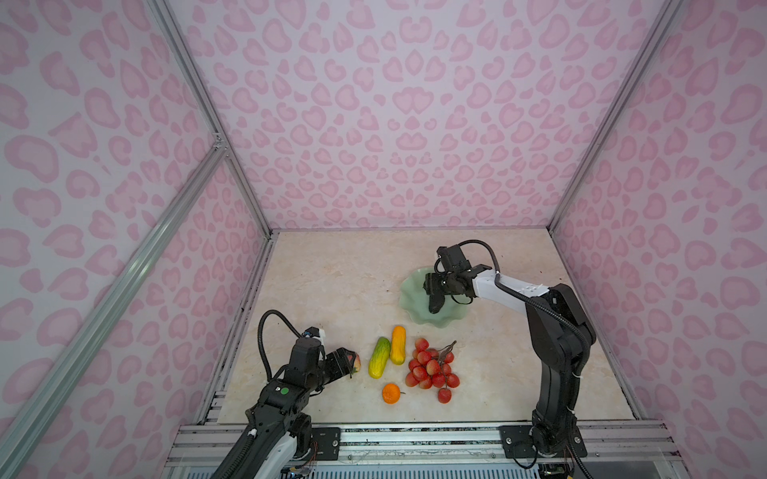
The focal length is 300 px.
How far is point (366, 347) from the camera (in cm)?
91.6
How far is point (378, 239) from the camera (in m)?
1.207
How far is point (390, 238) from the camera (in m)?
1.214
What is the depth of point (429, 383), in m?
0.816
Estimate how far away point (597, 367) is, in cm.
87.2
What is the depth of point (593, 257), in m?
1.048
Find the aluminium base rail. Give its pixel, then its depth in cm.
(645, 446), 74.0 cm
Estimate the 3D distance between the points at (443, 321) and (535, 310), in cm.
45.0
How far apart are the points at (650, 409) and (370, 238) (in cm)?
101.0
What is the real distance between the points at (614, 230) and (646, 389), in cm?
46.9
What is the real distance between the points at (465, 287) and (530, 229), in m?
0.671
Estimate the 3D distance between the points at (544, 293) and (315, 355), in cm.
49.5
